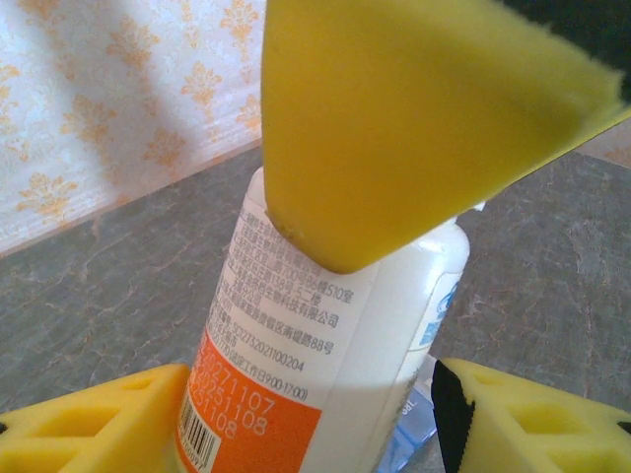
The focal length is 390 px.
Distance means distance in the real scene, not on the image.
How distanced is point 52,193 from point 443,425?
466mm

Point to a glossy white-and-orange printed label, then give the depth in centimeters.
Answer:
(256, 414), 6.3 centimeters

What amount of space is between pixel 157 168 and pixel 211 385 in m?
0.479

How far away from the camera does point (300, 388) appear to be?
6.1 cm

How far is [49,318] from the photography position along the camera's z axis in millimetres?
338

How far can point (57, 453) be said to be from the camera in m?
0.058

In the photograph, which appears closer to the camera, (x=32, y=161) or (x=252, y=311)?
(x=252, y=311)

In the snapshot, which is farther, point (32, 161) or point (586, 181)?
point (586, 181)

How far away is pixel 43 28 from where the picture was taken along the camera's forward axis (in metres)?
0.352

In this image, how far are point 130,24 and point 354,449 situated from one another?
467 mm

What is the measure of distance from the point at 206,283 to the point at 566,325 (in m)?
0.318

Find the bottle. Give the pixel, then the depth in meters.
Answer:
(325, 335), 0.060 meters

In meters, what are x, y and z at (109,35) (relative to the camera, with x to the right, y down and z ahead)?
(-0.205, -0.206, 0.393)

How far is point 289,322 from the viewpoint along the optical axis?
0.199 ft

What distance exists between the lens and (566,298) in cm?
34.4

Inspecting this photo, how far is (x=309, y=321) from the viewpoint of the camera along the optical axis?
0.060 meters

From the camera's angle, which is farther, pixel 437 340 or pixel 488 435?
pixel 437 340

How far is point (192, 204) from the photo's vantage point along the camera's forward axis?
462 millimetres

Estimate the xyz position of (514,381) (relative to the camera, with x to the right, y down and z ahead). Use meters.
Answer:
(0.039, 0.028, 0.074)
